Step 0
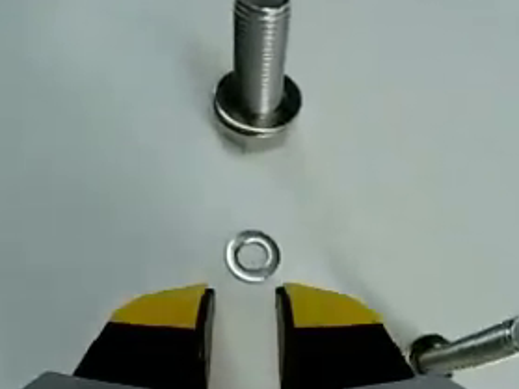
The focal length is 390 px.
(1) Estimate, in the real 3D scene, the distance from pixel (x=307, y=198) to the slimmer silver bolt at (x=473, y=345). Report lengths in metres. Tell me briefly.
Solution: approx 0.088 m
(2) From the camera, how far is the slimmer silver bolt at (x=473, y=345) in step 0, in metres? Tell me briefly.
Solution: Depth: 0.082 m.
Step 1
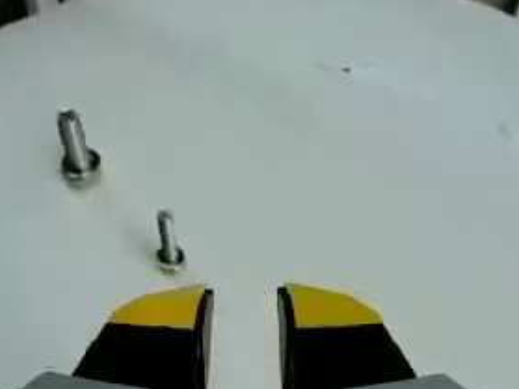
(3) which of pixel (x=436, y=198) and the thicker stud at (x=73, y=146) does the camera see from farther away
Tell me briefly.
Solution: Pixel (x=436, y=198), I'd say.
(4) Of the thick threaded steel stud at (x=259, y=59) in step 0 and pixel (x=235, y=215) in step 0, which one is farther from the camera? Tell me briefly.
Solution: Pixel (x=235, y=215) in step 0, by depth.
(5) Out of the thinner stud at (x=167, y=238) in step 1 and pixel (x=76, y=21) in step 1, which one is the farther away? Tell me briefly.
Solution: Looks like pixel (x=76, y=21) in step 1.
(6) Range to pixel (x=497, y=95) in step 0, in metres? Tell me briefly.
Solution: Looks like 0.189 m.
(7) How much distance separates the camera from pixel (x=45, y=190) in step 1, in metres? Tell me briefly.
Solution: About 0.303 m from the camera.
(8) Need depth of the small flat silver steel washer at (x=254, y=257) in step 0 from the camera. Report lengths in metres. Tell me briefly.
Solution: About 0.142 m.
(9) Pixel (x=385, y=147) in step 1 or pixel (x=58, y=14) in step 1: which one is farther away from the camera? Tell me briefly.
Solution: My answer is pixel (x=58, y=14) in step 1.
